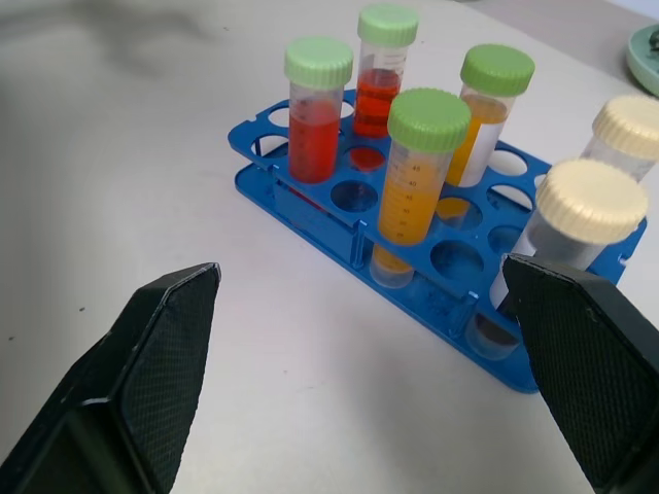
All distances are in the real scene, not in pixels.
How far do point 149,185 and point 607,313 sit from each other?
0.983ft

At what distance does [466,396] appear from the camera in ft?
0.676

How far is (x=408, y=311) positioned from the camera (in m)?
0.234

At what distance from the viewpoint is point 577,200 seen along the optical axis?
139 millimetres

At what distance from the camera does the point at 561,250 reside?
154 millimetres

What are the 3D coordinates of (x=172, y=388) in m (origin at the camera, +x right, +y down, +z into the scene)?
(-0.027, 0.025, 0.070)

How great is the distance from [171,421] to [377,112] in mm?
233

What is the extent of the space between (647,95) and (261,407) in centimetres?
46.5

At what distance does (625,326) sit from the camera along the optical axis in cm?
6.3

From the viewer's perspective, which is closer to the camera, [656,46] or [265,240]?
[265,240]

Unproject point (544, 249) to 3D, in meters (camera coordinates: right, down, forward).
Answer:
(0.087, 0.002, 0.159)

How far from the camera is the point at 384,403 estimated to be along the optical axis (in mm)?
203

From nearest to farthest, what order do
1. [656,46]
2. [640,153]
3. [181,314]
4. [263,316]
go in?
[181,314], [640,153], [263,316], [656,46]

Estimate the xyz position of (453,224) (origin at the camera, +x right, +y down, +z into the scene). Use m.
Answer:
(0.075, -0.012, 0.235)

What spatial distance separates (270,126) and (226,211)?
0.222ft

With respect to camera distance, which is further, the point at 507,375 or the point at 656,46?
the point at 656,46

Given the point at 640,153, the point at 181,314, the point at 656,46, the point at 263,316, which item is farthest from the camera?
the point at 656,46

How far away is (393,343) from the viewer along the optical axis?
0.737 ft

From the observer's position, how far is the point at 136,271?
0.251 metres

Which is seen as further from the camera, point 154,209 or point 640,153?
point 154,209

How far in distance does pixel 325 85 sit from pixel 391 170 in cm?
5.4

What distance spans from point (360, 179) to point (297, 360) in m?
0.113

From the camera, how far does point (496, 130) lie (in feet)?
0.721
